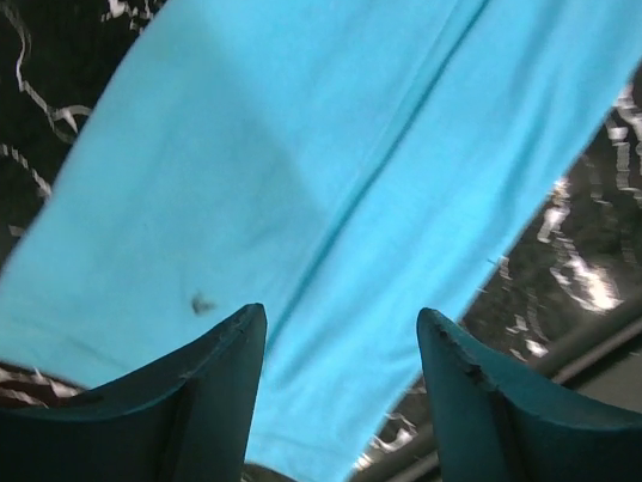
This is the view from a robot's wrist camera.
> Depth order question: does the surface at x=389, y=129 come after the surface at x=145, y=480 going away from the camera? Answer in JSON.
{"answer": true}
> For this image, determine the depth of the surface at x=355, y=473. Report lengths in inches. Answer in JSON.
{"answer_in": 11.5}
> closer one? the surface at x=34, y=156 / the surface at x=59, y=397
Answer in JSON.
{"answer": "surface at x=34, y=156"}
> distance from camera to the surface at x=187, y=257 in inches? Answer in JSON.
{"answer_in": 9.3}
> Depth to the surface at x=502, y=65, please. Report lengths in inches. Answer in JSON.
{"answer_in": 9.1}
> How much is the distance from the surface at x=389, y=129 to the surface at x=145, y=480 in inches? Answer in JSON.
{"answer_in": 7.8}
